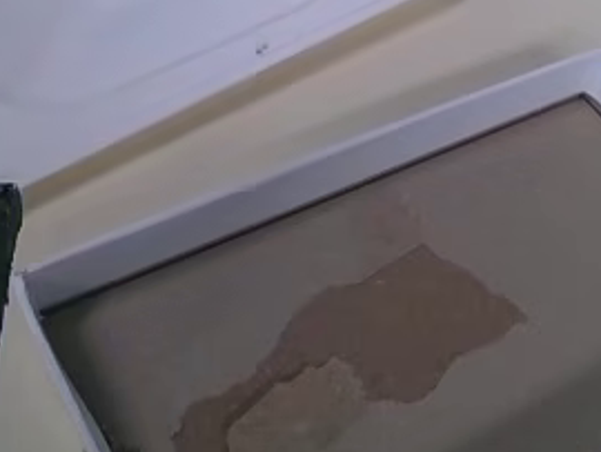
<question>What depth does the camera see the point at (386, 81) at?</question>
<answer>about 25.3 cm</answer>
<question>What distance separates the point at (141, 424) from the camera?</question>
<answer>about 18.9 cm</answer>
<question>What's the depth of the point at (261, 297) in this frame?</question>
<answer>about 21.0 cm</answer>
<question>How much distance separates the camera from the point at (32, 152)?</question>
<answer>about 22.6 cm</answer>
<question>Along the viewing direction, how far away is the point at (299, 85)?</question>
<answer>about 24.8 cm</answer>
